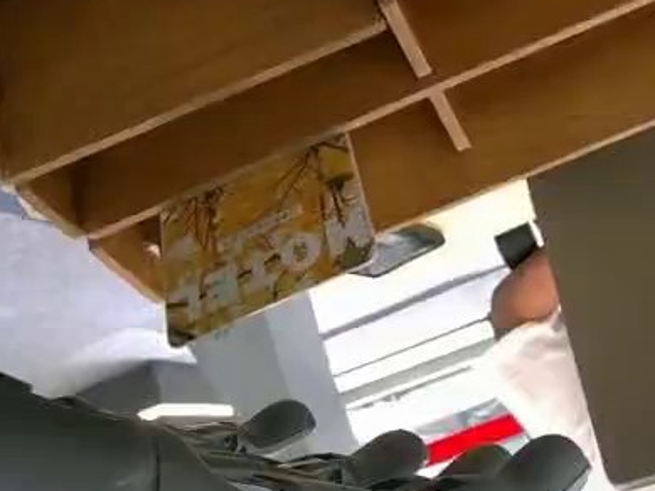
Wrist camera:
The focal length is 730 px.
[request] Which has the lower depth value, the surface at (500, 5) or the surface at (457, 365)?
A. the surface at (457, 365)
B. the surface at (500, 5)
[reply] B.
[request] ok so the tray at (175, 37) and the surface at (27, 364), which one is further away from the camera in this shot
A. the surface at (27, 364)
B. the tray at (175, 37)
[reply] A.
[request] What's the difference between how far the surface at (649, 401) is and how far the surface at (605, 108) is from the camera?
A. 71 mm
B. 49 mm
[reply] A.
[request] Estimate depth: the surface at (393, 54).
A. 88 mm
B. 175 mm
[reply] B.
